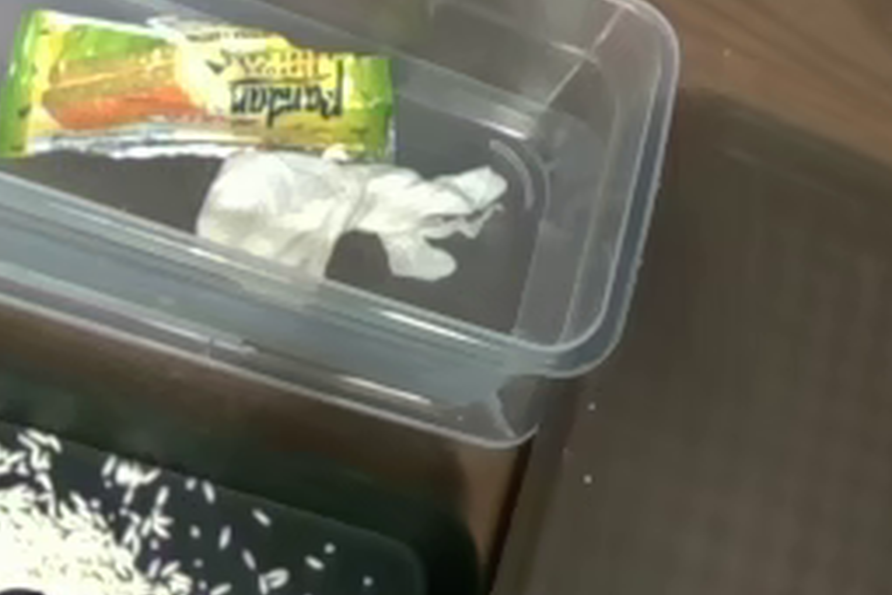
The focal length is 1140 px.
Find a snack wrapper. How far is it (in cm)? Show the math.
Position in the image: (176, 85)
Endpoints: (5, 83), (390, 87)
Apparent size = √((390 - 5)² + (87 - 83)²) = 385 px
True size ≈ 13.2 cm
Depth = focal length × true size / apparent size = 1140 × 13.2 / 385 = 39.1 cm
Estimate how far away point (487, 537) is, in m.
0.398
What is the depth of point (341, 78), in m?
0.420
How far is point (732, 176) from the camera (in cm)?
48.5
